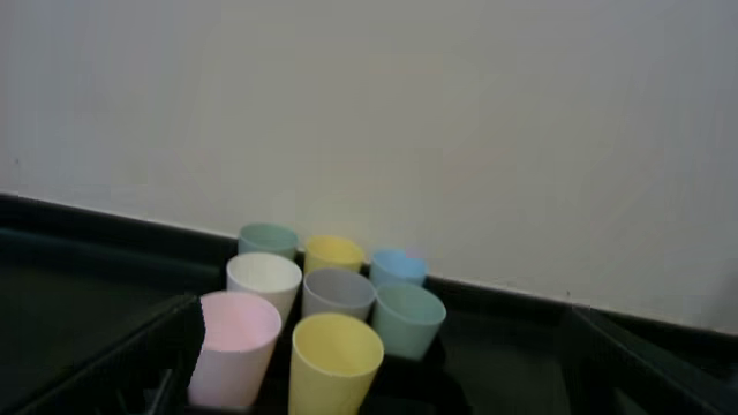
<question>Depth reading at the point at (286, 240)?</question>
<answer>roughly 49.0 cm</answer>
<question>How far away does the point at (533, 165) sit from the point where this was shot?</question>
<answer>roughly 51.8 cm</answer>
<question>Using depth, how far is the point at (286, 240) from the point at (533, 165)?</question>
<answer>roughly 35.3 cm</answer>
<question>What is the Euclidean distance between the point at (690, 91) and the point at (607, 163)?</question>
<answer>roughly 13.8 cm</answer>
